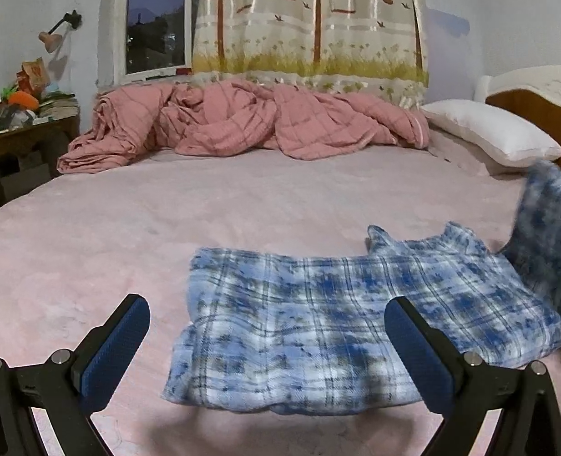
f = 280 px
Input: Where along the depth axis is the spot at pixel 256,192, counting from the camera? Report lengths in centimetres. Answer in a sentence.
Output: The camera sees the spot at pixel 256,192 at a depth of 59.8 centimetres.
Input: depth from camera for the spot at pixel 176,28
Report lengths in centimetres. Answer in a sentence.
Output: Looking through the camera, the spot at pixel 176,28 is about 118.5 centimetres away.
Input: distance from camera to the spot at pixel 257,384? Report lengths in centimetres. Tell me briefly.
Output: The depth of the spot at pixel 257,384 is 15.4 centimetres.
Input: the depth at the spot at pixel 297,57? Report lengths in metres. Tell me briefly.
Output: The spot at pixel 297,57 sits 1.142 metres from the camera.
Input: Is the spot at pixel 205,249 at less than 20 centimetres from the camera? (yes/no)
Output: No
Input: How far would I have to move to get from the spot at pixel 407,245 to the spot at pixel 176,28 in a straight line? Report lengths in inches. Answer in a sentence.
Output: The straight-line distance between the spot at pixel 407,245 and the spot at pixel 176,28 is 62.4 inches.
